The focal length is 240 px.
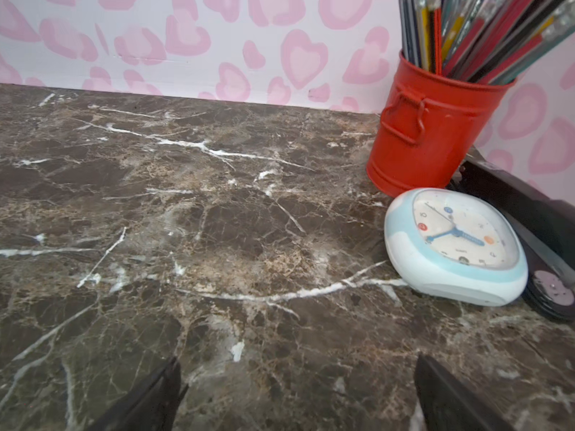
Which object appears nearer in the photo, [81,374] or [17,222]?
[81,374]

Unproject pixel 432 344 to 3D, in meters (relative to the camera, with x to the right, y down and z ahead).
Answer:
(0.103, 0.085, 0.166)

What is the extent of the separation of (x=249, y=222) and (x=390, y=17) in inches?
13.63

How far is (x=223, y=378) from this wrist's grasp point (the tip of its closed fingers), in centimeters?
8.2

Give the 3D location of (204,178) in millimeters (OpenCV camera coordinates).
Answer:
(-90, -38, 270)

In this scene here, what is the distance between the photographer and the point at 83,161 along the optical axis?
279 millimetres

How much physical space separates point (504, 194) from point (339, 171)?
0.522 feet

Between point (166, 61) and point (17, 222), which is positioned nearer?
point (17, 222)

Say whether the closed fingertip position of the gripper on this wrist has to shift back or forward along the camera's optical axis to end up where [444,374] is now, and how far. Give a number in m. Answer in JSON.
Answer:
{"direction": "back", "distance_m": 0.018}

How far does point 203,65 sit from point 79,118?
18.6 centimetres

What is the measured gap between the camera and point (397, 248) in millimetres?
188

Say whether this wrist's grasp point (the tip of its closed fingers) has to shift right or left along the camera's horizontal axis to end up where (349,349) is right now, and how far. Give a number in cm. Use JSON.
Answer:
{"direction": "right", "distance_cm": 3.8}

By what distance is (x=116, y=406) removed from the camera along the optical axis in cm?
7.1

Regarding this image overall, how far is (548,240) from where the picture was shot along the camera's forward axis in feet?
0.589

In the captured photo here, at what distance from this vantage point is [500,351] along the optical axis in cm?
16.5

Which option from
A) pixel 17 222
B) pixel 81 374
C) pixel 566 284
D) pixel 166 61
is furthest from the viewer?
pixel 166 61

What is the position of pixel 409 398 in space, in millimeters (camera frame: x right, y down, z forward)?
(76, 106, 146)

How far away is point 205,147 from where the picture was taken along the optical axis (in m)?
0.308

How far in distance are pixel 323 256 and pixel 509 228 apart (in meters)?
0.152

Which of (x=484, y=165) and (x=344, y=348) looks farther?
(x=484, y=165)

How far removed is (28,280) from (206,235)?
0.126 meters

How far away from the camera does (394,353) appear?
0.531 feet

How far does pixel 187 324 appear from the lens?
170 millimetres

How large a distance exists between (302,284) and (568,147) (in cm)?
35.8

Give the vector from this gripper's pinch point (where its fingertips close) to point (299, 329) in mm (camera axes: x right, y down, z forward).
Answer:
(4, 24, 75)

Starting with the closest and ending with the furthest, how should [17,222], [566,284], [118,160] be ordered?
[566,284]
[17,222]
[118,160]

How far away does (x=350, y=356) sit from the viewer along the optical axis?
16.0 centimetres
